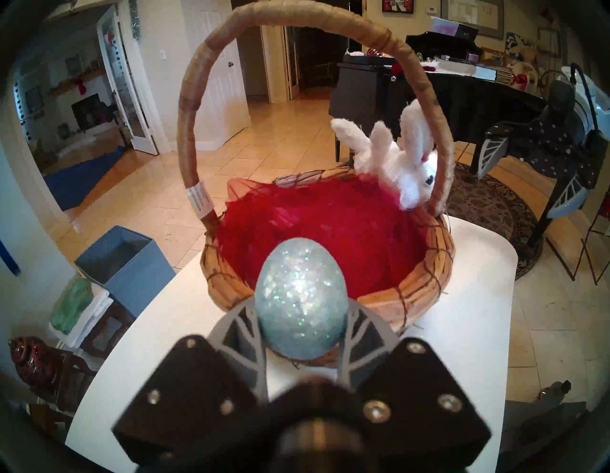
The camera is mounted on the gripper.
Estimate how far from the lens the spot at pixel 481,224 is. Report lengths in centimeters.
149.2cm
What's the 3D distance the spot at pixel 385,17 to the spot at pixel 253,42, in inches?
102.0in
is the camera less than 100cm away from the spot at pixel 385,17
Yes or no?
no
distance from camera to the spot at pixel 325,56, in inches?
157.1in
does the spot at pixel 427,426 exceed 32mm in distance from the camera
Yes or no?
yes
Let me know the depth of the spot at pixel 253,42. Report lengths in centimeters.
358.9cm
